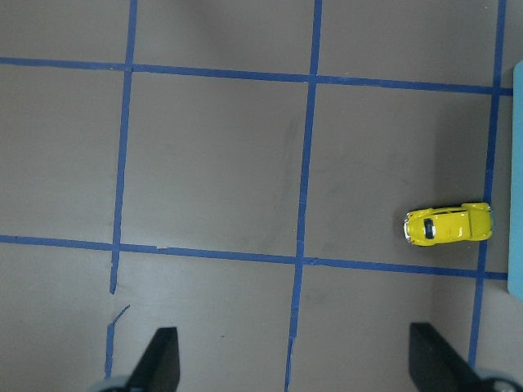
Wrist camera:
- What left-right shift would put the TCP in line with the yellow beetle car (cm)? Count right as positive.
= 19.2
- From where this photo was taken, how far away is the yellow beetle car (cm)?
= 46.3
